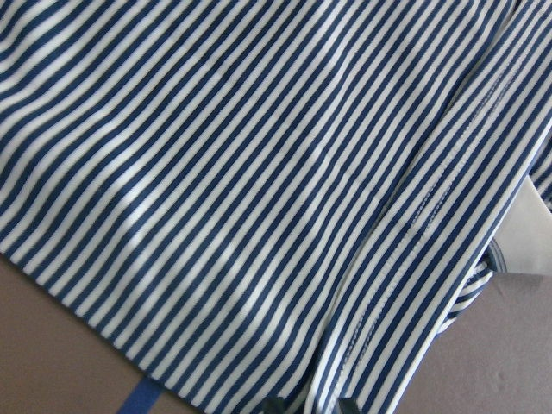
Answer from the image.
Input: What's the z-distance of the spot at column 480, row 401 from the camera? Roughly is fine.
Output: 0.19 m, roughly.
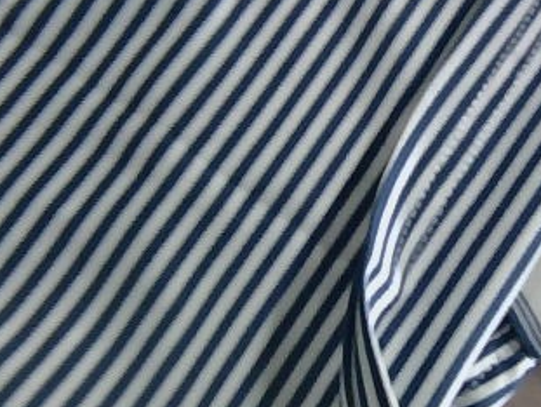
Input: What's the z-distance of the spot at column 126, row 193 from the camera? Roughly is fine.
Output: 0.20 m, roughly.
